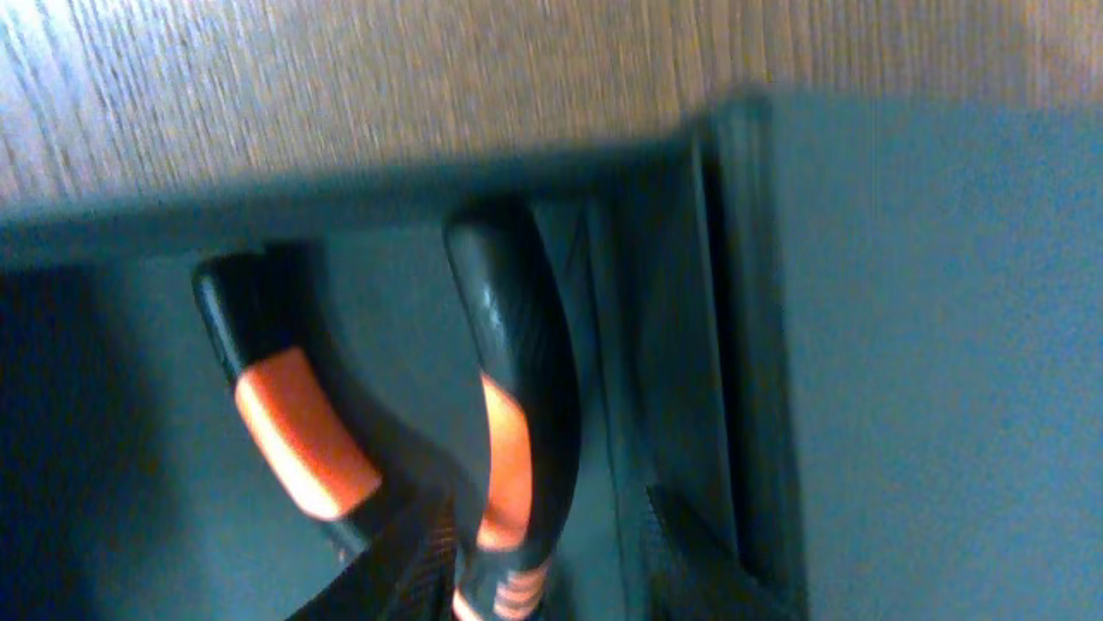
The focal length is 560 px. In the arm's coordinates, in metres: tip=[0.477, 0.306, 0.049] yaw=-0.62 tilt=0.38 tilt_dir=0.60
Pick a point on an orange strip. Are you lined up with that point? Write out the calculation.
Orange strip: pixel (328, 475)
Going straight down, the gripper lands at: (516, 420)
Offset right in the picture ≈ -0.046 m
Offset up in the picture ≈ -0.007 m
Picture right, in the arm's axes = (cos(yaw), sin(yaw)) = (cos(-0.62), sin(-0.62)) = (0.814, -0.581)
Picture up, in the arm's axes = (-sin(yaw), cos(yaw)) = (0.581, 0.814)
Move = offset right * picture right + offset up * picture up = -0.046 * (0.814, -0.581) + (-0.007) * (0.581, 0.814) = (-0.042, 0.021) m
Goal = tip + move = (0.477, 0.306) + (-0.042, 0.021) = (0.435, 0.327) m
Length of the move = sqrt((-0.042)^2 + 0.021^2) = 0.047 m
Lined up (within 0.02 m)? 0.047 >= 0.02, so no
